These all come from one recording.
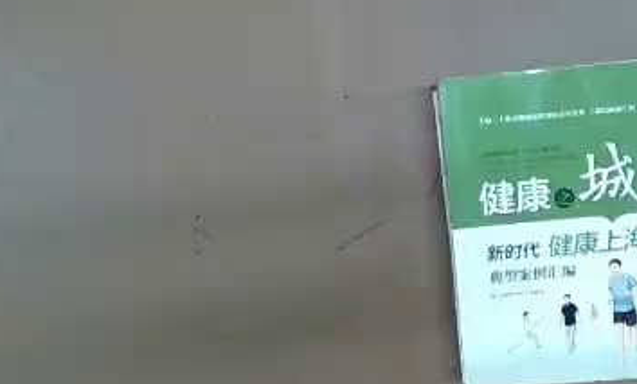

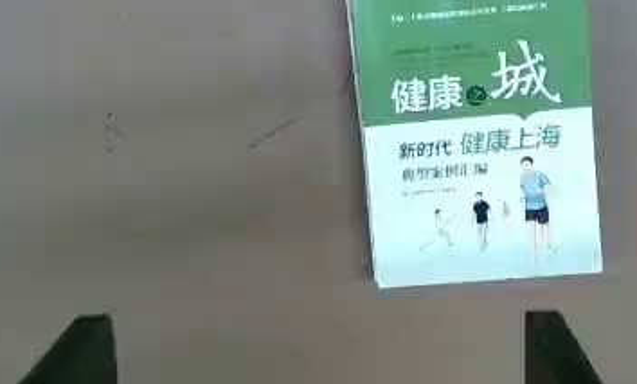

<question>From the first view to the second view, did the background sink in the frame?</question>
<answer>No.</answer>
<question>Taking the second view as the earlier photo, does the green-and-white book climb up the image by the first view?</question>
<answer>No.</answer>
